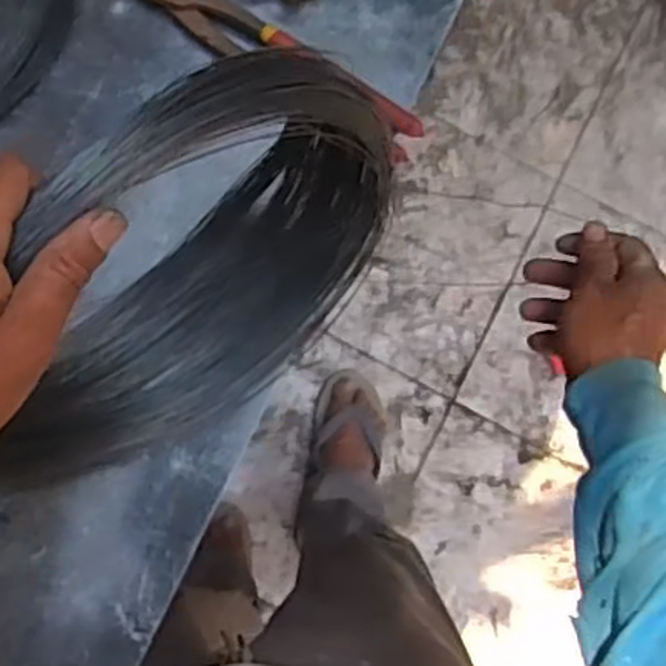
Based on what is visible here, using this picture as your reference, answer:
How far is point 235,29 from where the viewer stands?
1.997 feet

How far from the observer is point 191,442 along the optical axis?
59.3 centimetres

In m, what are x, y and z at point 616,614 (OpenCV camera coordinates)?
(0.137, 0.139, 0.492)

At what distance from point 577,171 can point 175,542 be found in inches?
42.93

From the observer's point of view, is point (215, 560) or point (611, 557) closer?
point (611, 557)

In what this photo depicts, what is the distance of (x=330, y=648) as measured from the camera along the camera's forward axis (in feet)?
2.281

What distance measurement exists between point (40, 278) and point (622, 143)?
52.42 inches

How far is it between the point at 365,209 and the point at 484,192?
967mm

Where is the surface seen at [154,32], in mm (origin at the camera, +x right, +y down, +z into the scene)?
(-125, -212, 613)

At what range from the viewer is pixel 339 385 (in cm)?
136.4

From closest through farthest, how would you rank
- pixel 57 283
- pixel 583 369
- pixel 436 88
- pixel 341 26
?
1. pixel 57 283
2. pixel 583 369
3. pixel 341 26
4. pixel 436 88

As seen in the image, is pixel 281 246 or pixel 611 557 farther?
pixel 281 246

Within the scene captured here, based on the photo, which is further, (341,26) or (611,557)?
(341,26)

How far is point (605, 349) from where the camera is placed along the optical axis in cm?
54.4

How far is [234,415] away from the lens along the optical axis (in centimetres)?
59.6

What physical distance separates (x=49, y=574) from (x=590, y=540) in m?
0.321

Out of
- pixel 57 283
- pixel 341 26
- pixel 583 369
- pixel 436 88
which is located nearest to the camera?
pixel 57 283

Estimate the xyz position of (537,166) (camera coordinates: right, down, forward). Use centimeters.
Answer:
(31.5, -26.4, 147.4)

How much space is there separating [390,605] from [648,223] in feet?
2.962

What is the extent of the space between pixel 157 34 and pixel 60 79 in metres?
0.076

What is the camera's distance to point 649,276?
1.930 feet

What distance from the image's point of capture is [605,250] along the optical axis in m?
0.596

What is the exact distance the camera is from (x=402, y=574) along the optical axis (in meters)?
0.865
